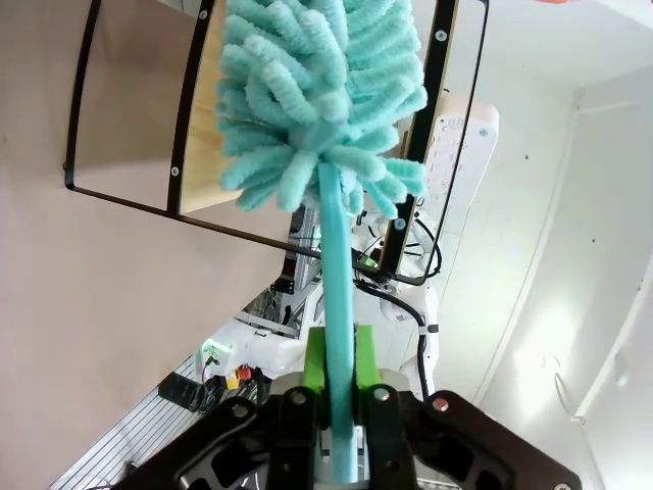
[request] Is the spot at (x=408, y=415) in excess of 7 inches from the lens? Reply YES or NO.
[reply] NO
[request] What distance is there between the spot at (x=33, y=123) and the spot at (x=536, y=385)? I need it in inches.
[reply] Estimated: 136.6 inches.
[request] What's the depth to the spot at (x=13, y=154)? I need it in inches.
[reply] It's roughly 9.5 inches from the lens.
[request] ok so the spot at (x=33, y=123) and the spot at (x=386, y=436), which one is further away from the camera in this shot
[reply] The spot at (x=33, y=123) is the more distant one.
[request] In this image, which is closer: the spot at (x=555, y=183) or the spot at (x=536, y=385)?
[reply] It looks like the spot at (x=536, y=385) is nearer.
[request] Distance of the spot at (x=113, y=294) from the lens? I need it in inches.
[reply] That's 17.3 inches.
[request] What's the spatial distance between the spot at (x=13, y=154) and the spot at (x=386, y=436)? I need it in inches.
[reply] approx 14.4 inches
